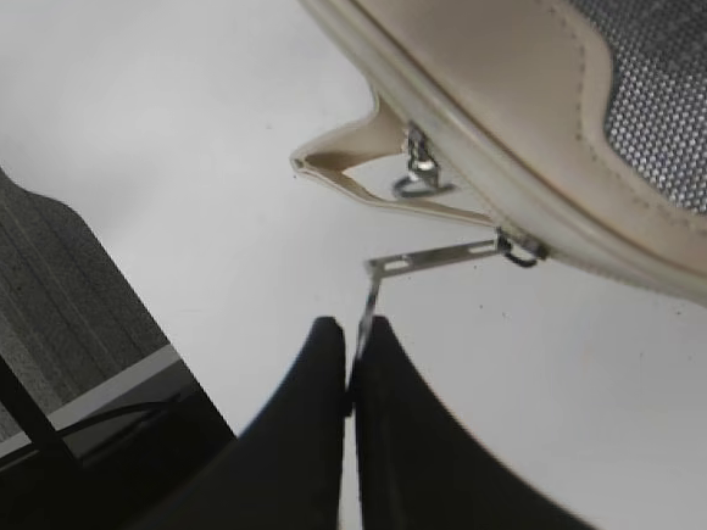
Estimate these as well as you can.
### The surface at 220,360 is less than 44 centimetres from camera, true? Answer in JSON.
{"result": true}

